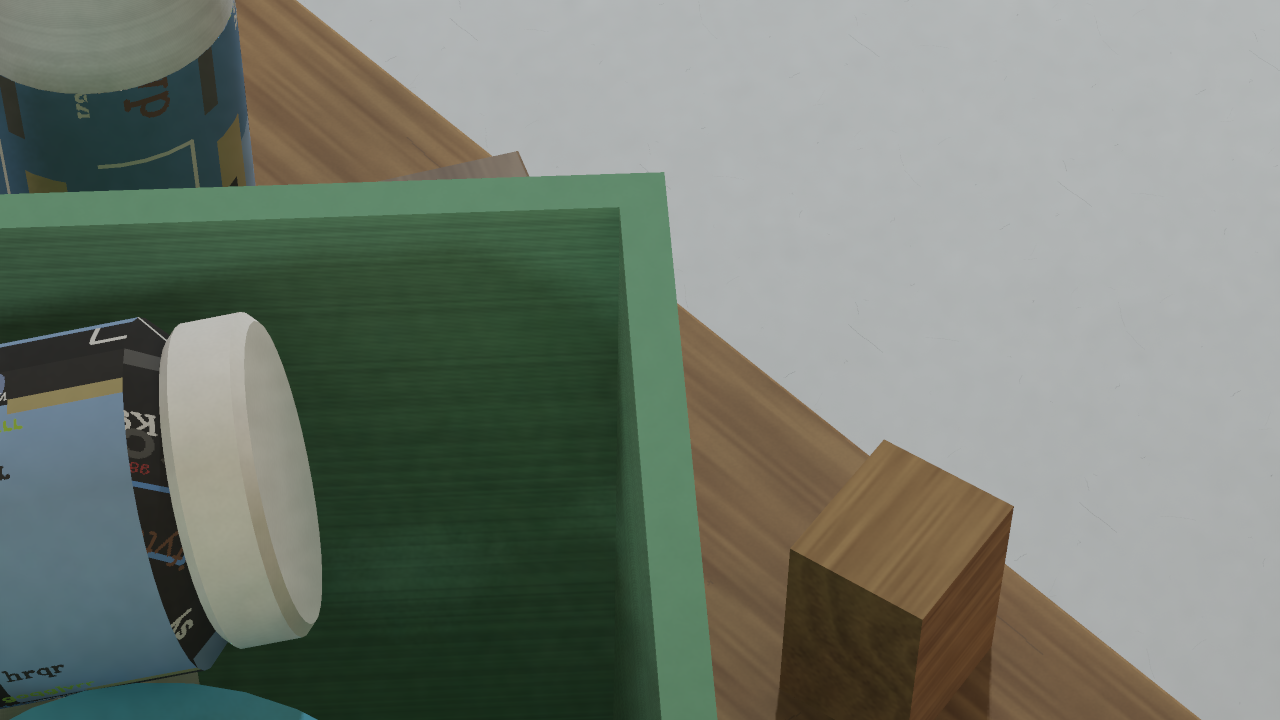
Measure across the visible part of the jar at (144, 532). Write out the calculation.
Real span ~ 6.2 cm
Edges: (105, 324), (171, 676)
Span in the image = sqrt((171 - 105)**2 + (676 - 324)**2) = 358 px
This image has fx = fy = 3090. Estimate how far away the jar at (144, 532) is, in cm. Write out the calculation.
Depth = focal length * real span / span in the image = 3090 * 6.2 / 358 = 53.5 cm
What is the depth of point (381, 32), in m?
2.117
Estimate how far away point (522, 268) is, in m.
0.591
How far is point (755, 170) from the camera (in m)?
2.030
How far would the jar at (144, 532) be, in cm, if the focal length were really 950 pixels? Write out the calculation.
Depth = focal length * real span / span in the image = 950 * 6.2 / 358 = 16.5 cm
